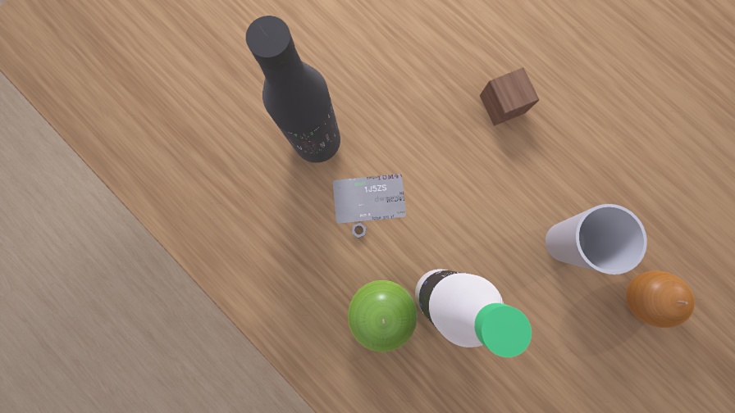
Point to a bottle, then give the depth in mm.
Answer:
(294, 91), 313 mm

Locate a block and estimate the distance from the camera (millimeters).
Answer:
[509,96], 448 millimeters

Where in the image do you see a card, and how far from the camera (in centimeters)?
[369, 198], 47.8 centimeters

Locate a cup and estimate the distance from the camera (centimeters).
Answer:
(600, 239), 43.9 centimeters

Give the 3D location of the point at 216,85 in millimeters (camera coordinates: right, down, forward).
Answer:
(-195, -156, 501)

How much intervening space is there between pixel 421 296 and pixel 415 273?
62 mm

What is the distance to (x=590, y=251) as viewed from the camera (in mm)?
450

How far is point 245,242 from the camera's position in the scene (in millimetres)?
474

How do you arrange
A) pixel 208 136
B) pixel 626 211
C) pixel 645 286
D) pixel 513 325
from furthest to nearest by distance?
pixel 208 136 > pixel 645 286 > pixel 626 211 > pixel 513 325

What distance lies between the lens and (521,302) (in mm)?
461

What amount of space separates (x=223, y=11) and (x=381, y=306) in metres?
0.431

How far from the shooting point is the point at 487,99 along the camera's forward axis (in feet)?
1.559

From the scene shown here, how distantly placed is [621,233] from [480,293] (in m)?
0.216

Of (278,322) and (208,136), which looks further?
(208,136)

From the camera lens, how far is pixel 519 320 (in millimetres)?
235

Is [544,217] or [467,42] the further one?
[467,42]

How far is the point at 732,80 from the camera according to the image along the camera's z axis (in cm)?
49.3

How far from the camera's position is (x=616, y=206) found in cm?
38.3

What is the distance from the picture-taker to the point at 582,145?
0.484 m

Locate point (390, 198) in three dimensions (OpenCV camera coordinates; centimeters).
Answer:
(2.8, -1.0, 47.8)

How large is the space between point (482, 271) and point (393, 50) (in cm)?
30.2
